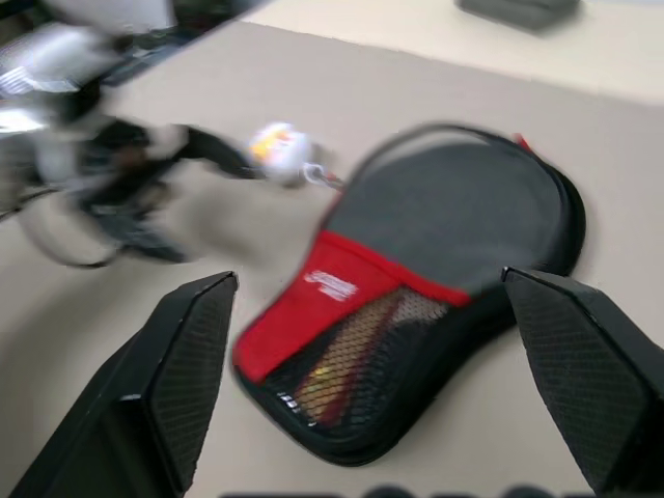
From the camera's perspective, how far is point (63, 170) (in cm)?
26.1

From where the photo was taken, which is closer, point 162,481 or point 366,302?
point 162,481

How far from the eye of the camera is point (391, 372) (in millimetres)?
240

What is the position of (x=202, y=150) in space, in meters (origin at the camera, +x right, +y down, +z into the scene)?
(-0.091, -0.072, 0.300)

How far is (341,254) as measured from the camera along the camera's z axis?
29.2 centimetres

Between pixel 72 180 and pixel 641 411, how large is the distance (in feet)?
0.991

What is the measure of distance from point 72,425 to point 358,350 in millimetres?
202

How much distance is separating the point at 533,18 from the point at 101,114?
0.498 m

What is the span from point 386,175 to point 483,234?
98 mm

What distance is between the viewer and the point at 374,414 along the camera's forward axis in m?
0.229

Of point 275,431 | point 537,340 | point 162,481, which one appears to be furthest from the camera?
point 275,431

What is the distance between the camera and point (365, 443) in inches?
8.88

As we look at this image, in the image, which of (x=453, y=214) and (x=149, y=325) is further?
(x=453, y=214)

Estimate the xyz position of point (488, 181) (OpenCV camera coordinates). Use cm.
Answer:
(12.4, -5.2, 31.4)

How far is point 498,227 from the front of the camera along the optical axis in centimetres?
28.6

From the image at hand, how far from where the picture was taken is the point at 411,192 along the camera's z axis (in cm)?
32.6

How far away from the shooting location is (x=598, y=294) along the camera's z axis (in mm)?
79

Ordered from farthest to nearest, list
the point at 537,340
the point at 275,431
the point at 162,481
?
the point at 275,431
the point at 537,340
the point at 162,481

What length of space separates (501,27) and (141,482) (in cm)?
58.6

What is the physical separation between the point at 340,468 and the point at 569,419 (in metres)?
0.183

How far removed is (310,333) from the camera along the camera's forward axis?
0.841 ft

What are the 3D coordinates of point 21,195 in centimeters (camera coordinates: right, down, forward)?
(-22.5, -3.9, 29.8)
